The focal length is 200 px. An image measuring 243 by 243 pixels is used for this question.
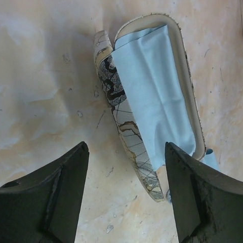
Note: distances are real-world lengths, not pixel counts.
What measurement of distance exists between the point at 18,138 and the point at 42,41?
0.074 metres

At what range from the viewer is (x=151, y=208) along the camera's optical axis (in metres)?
0.249

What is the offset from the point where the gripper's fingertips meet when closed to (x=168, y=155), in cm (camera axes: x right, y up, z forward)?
(2.8, -0.4, -1.5)

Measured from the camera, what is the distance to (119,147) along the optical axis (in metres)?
0.205

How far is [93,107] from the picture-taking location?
7.11 inches

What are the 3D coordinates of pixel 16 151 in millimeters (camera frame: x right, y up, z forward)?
(-78, -22, 147)

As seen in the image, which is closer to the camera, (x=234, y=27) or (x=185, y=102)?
(x=185, y=102)

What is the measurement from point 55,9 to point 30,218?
0.480ft

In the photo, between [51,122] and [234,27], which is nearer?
[51,122]

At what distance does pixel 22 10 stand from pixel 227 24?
29.5cm

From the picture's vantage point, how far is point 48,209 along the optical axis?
75 millimetres

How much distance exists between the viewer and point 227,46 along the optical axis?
30.9cm

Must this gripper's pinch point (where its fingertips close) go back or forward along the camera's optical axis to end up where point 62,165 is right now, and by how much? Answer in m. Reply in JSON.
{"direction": "back", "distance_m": 0.052}

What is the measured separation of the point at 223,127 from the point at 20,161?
0.315 metres

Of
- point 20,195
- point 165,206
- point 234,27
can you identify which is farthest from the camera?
point 234,27

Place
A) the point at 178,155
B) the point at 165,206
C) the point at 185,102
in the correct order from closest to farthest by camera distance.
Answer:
the point at 178,155, the point at 185,102, the point at 165,206

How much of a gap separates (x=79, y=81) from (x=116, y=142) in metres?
0.071

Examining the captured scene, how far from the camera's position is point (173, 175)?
0.389 feet

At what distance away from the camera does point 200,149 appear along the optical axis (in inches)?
8.13

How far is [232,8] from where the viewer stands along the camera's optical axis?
0.993 ft

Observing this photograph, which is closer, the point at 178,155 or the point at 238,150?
the point at 178,155

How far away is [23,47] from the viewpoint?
0.140 meters

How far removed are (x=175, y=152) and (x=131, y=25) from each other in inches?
4.47

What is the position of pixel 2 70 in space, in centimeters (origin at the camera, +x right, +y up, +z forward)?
(-8.1, 3.5, 13.5)

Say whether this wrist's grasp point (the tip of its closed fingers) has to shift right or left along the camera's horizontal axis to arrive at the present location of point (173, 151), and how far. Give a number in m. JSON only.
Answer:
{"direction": "right", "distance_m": 0.028}

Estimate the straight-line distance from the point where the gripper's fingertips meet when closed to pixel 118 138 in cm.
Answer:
5.4

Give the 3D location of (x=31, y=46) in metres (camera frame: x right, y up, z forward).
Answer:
(-0.065, 0.054, 0.143)
